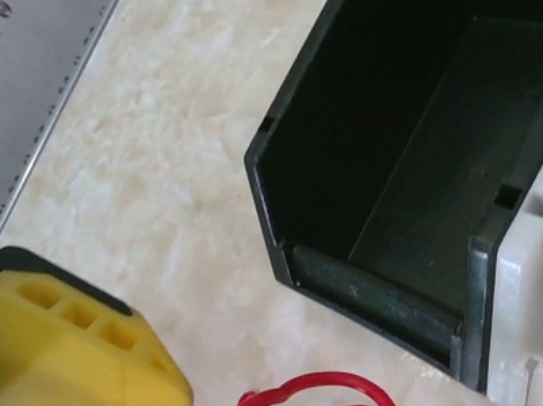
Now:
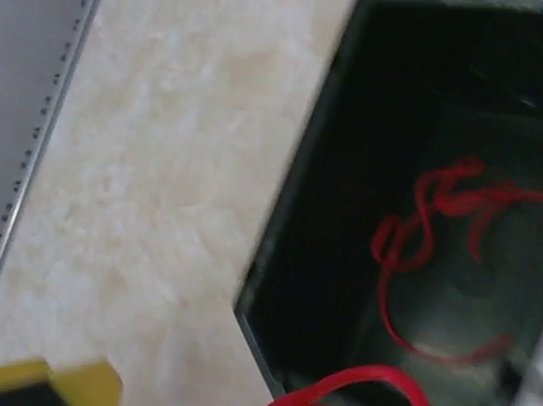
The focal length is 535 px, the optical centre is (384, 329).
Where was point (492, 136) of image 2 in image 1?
[517, 41]
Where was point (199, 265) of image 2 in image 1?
[218, 170]
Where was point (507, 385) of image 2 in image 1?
[503, 206]
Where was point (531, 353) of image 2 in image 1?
[532, 180]
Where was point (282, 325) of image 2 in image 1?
[290, 189]
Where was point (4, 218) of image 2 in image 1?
[36, 139]
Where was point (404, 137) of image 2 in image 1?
[430, 32]
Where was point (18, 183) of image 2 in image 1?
[53, 107]
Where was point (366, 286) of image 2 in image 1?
[377, 180]
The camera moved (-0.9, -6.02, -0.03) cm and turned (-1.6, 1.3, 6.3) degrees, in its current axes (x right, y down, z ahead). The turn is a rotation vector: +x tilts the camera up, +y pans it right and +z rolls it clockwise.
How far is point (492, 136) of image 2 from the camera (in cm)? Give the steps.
Match in image 1: (517, 41)
Lens distortion: small
Corrected for the turn = (517, 41) rotated by (1.6, -1.3, -6.3) degrees = (473, 10)
Parallax in y = 10 − 136 = -126 px
Pixels from centre = 10 − 329 = -319 px
Depth = (focal length × move down − pixels from centre × move ahead) ÷ parallax = (535 × (-6.02) − (-319) × (-0.03)) ÷ (-126) = (-3220.7 − 9.57) ÷ (-126) = -3230.27 ÷ (-126) = 25.6 cm
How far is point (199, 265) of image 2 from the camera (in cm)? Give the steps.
Match in image 1: (218, 170)
Lens distortion: small
Corrected for the turn = (218, 170) rotated by (1.6, -1.3, -6.3) degrees = (186, 173)
Parallax in y = 173 − 265 = -92 px
Pixels from centre = 173 − 329 = -156 px
Depth = (focal length × move down − pixels from centre × move ahead) ÷ parallax = (535 × (-6.02) − (-156) × (-0.03)) ÷ (-92) = (-3220.7 − 4.68) ÷ (-92) = -3225.38 ÷ (-92) = 35.1 cm
